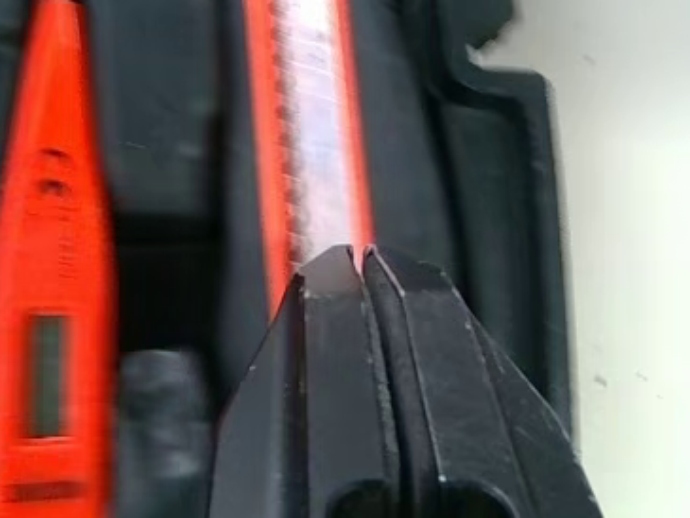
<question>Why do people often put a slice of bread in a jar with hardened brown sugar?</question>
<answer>The bread gives off moisture that softens the sugar again.</answer>
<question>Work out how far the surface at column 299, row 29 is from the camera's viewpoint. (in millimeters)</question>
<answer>115 mm.</answer>
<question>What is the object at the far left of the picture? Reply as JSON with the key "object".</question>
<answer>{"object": "orange pen-shaped tool with a small grey window"}</answer>
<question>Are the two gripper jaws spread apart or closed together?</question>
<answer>Closed together</answer>
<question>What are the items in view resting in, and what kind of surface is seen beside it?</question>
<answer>They rest in a black moulded tray or case, beside a plain white surface.</answer>
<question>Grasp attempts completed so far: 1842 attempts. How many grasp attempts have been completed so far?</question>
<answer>1842 attempts</answer>
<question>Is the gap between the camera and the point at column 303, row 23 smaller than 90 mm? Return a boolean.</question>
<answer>False</answer>
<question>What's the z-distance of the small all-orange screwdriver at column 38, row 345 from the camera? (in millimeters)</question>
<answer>98 mm.</answer>
